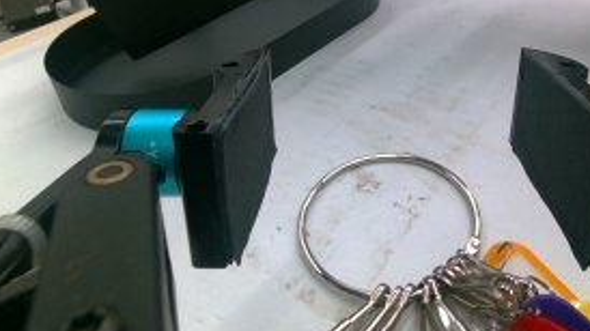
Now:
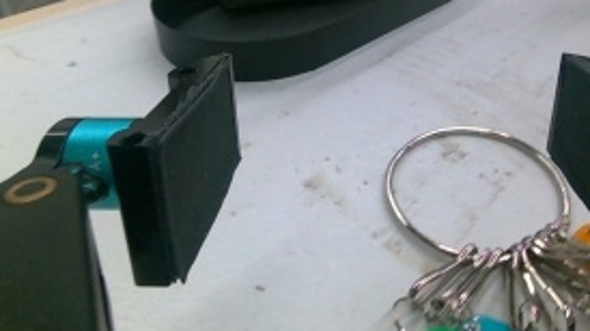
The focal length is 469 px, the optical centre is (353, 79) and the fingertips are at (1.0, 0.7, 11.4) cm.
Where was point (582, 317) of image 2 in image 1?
out of view
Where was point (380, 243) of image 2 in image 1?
[293, 295]
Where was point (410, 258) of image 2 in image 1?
[324, 307]
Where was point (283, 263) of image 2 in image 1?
out of view
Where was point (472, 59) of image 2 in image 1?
[387, 79]
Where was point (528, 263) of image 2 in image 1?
[439, 295]
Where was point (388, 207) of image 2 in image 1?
[302, 252]
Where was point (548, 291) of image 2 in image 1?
[457, 323]
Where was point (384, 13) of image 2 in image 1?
[295, 42]
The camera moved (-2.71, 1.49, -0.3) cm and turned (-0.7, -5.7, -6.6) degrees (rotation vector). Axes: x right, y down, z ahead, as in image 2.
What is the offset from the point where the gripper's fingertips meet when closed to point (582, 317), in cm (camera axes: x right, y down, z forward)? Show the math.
Match in image 1: out of view, so can't triangulate
Estimated depth: about 16.5 cm
Right of the camera = (x - centre x) * depth / focal length = (582 - 353) * 16.5 / 469 = 8.1 cm
Down from the camera = (y - centre y) * depth / focal length = (317 - 79) * 16.5 / 469 = 8.4 cm
From the fingertips = (right, down, depth) - fingertips = (8.1, 8.4, 16.5) - (1.0, 0.7, 11.4) = (7.1, 7.7, 5.1) cm
If I closed now, would that point be between the fingertips? no
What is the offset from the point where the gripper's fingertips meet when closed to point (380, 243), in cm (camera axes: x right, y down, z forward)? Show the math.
Match in image 1: (293, 295)
Lens distortion: small
Without the rotation = (293, 295) rotated by (0.7, 5.7, 6.6) degrees = (316, 280)
Shift in x = 316 - 380 = -64 px
Pixels from centre = 316 - 353 = -37 px
Depth = (focal length * move right - pixels from centre * move ahead) / shift = (469 * (-2.71) - (-37) * (-0.3)) / (-64) = (-1270.99 - 11.1) / (-64) = -1282.09 / (-64) = 20.0 cm
Right of the camera = (x - centre x) * depth / focal length = (380 - 353) * 20.0 / 469 = 1.2 cm
Down from the camera = (y - centre y) * depth / focal length = (243 - 79) * 20.0 / 469 = 7.0 cm
From the fingertips = (right, down, depth) - fingertips = (1.2, 7.0, 20.0) - (1.0, 0.7, 11.4) = (0.2, 6.3, 8.6) cm
If I closed now, would that point be between the fingertips? no
